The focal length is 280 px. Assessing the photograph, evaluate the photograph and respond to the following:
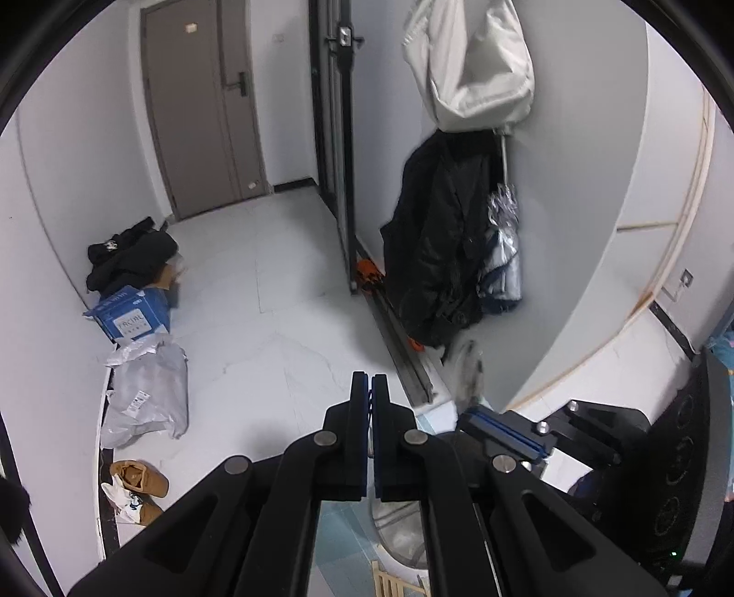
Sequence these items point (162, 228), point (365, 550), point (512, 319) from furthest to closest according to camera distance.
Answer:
point (162, 228), point (512, 319), point (365, 550)

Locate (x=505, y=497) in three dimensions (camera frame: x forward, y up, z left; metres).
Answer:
(0.053, -0.045, -0.034)

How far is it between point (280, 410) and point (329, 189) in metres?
1.627

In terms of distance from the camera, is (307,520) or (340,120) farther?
(340,120)

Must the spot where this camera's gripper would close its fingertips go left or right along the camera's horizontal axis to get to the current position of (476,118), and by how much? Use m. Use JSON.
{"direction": "right", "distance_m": 0.147}

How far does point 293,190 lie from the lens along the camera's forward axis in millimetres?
2116

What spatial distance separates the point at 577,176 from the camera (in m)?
0.278

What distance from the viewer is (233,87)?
1.393 meters

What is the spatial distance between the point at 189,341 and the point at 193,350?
0.199 feet

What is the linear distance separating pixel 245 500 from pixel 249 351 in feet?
3.345

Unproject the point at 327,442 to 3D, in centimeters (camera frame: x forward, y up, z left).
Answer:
(7.9, -3.9, 1.2)

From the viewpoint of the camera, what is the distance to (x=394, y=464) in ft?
0.240

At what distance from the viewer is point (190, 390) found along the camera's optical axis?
85.4 centimetres

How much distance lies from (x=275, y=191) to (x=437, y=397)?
2052mm

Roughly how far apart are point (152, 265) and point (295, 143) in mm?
1577

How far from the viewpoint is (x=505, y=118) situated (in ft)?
0.959

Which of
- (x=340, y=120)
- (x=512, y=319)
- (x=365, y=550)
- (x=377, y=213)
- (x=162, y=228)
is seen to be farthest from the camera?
(x=162, y=228)

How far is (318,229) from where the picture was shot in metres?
1.617

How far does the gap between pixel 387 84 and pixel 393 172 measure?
11.43 inches

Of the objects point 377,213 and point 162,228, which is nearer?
point 377,213

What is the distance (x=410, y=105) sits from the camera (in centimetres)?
58.3

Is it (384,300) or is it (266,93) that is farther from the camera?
(266,93)

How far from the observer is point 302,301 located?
1177mm

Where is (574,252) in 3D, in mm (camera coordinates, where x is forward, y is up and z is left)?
(334, 92, -313)

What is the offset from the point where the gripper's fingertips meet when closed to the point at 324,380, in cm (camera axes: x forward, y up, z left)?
(77.7, -18.4, 13.8)

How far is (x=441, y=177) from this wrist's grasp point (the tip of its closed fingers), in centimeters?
38.0

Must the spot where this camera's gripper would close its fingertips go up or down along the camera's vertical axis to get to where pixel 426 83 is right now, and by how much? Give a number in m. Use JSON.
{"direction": "up", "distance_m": 0.340}
